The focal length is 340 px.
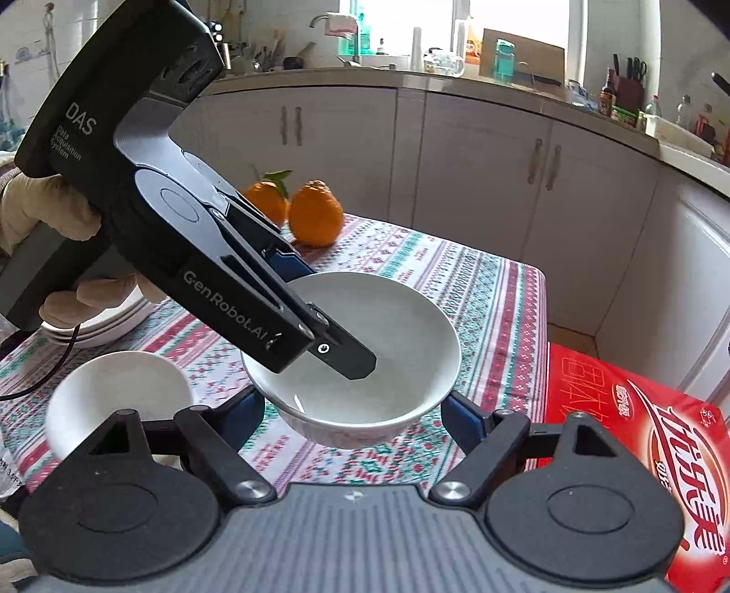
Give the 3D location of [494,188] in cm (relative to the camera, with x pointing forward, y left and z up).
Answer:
(92.1, -42.8, 37.6)

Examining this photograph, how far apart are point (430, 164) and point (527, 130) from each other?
1.068 feet

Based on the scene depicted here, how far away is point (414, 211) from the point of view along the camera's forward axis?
107.6cm

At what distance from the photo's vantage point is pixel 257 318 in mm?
101

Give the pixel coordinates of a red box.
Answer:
[639,434]

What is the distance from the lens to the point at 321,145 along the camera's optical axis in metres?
1.059

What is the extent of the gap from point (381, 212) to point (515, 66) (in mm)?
828

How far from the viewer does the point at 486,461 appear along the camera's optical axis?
0.223ft

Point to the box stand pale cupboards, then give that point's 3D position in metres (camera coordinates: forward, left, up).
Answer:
[479,160], at (0.892, -0.376, 0.454)

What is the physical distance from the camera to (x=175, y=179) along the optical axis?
0.115 meters

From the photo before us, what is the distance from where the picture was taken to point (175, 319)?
1.130ft

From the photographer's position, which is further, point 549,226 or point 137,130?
point 549,226

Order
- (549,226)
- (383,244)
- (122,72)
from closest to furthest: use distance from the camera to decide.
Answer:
(122,72), (383,244), (549,226)

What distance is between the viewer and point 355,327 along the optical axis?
19.5 centimetres

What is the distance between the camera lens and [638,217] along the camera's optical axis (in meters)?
0.733

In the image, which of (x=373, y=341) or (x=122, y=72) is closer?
(x=122, y=72)

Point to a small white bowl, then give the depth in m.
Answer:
(114, 392), 0.217 m

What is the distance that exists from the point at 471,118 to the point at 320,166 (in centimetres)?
53.6

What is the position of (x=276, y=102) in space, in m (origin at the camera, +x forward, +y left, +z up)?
(1.013, 0.271, 0.739)

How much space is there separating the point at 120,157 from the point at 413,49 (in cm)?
146.3

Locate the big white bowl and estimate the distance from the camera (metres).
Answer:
(411, 347), 0.182 metres

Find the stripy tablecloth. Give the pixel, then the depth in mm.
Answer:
[493,319], 370 mm
